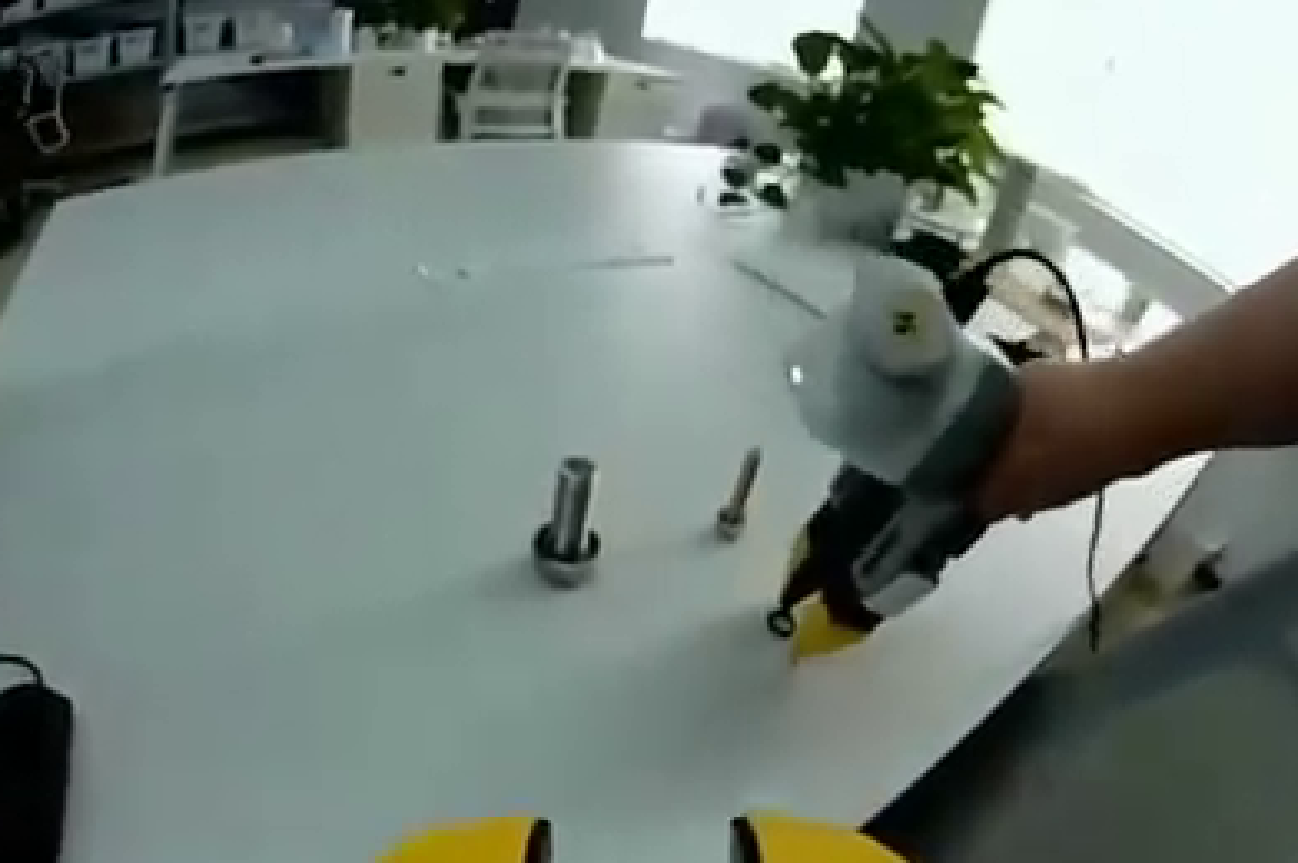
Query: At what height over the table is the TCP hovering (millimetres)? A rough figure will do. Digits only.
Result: 161
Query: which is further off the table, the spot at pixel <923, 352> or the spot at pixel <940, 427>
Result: spot at pixel <923, 352>
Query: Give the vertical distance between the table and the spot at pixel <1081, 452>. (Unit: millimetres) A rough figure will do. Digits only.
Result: 172
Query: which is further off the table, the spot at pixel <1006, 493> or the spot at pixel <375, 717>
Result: spot at pixel <1006, 493>
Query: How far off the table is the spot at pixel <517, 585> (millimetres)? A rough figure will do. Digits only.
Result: 0
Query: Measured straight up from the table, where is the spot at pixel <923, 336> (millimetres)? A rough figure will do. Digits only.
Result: 198
